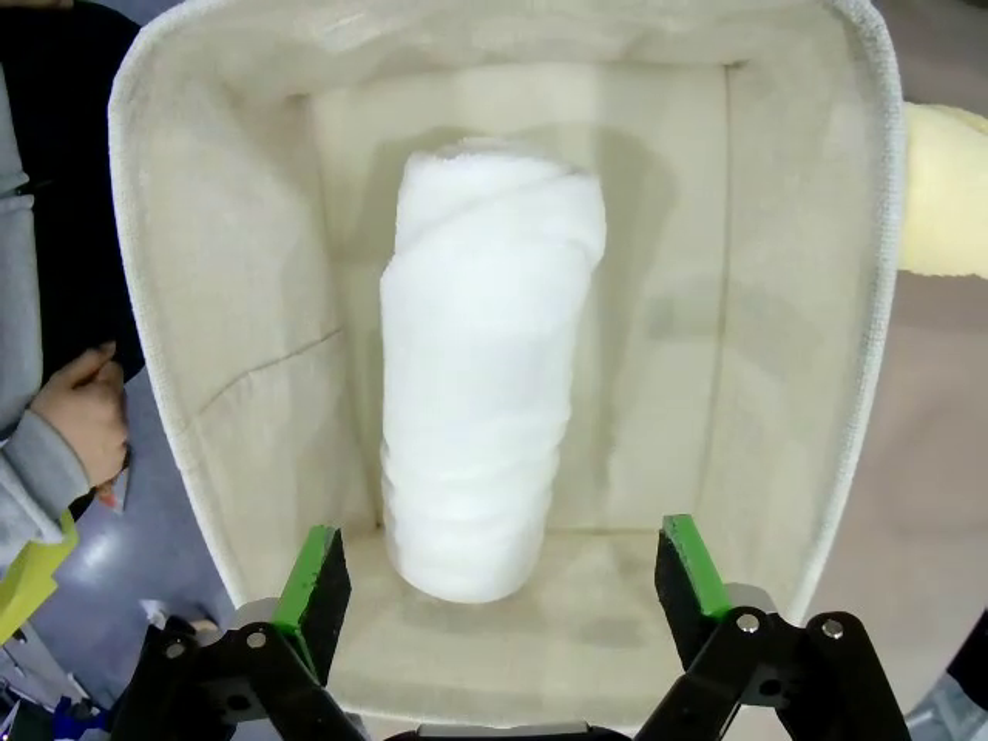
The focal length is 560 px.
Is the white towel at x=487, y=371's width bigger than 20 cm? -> nope
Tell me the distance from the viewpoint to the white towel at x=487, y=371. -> 20.9 cm
